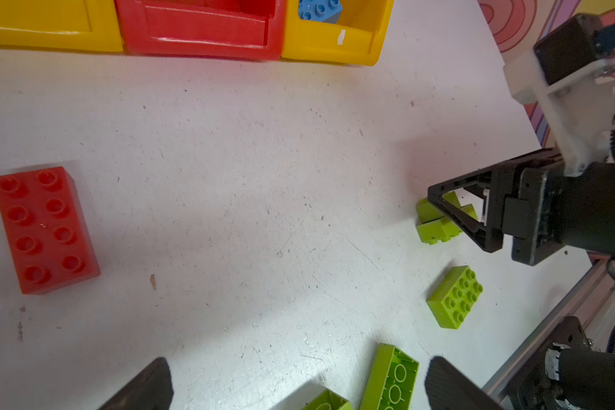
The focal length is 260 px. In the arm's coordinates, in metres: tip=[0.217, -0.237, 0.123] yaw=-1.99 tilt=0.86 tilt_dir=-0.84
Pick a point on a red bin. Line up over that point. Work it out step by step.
Red bin: at (211, 24)
Where the gripper would land: (228, 343)
Error right in the image ≈ -0.037 m
Error up in the image ≈ 0.214 m
Image right, in the arm's axes = (cos(yaw), sin(yaw)) = (cos(-1.99), sin(-1.99)) = (-0.407, -0.913)
Image up, in the arm's axes = (-sin(yaw), cos(yaw)) = (0.913, -0.407)
Move = error right × image right + error up × image up = -0.037 × (-0.407, -0.913) + 0.214 × (0.913, -0.407) = (0.210, -0.053) m
Target = tip + move = (0.217, -0.237) + (0.210, -0.053) = (0.427, -0.290) m
Distance to move = √(0.210² + (-0.053)²) = 0.217 m
Lined up to begin with (within 0.02 m)? 0.217 ≥ 0.02, so no
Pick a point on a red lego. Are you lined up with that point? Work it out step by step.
Red lego: at (38, 202)
Where the gripper would land: (228, 343)
Error right in the image ≈ -0.117 m
Error up in the image ≈ 0.077 m
Image right, in the arm's axes = (cos(yaw), sin(yaw)) = (cos(-1.99), sin(-1.99)) = (-0.407, -0.913)
Image up, in the arm's axes = (-sin(yaw), cos(yaw)) = (0.913, -0.407)
Move = error right × image right + error up × image up = -0.117 × (-0.407, -0.913) + 0.077 × (0.913, -0.407) = (0.118, 0.075) m
Target = tip + move = (0.217, -0.237) + (0.118, 0.075) = (0.335, -0.162) m
Distance to move = √(0.118² + 0.075²) = 0.140 m
Lined up (within 0.02 m)? 0.140 ≥ 0.02, so no
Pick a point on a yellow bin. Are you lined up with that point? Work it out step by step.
Yellow bin: at (349, 40)
Where the gripper would land: (228, 343)
Error right in the image ≈ 0.092 m
Error up in the image ≈ 0.261 m
Image right, in the arm's axes = (cos(yaw), sin(yaw)) = (cos(-1.99), sin(-1.99)) = (-0.407, -0.913)
Image up, in the arm's axes = (-sin(yaw), cos(yaw)) = (0.913, -0.407)
Move = error right × image right + error up × image up = 0.092 × (-0.407, -0.913) + 0.261 × (0.913, -0.407) = (0.201, -0.190) m
Target = tip + move = (0.217, -0.237) + (0.201, -0.190) = (0.418, -0.427) m
Distance to move = √(0.201² + (-0.190)²) = 0.277 m
Lined up (within 0.02 m)? 0.277 ≥ 0.02, so no
